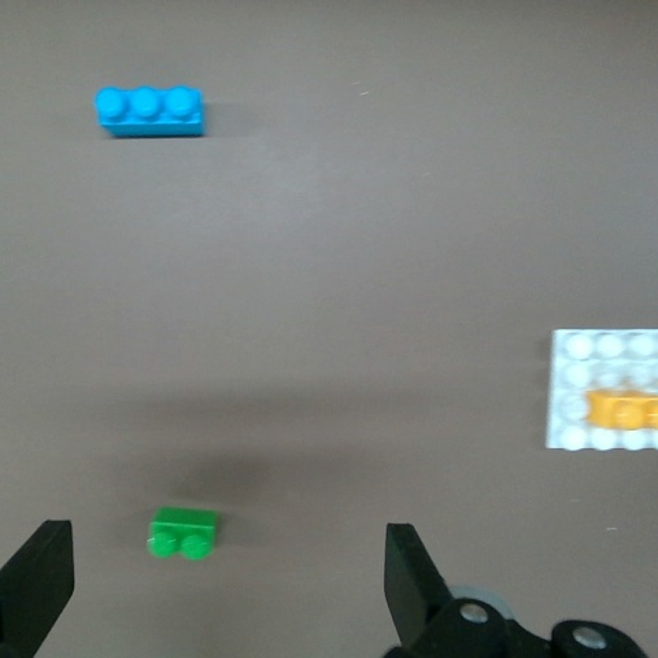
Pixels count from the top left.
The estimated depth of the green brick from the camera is 53.5 centimetres.
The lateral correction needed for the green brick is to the left.
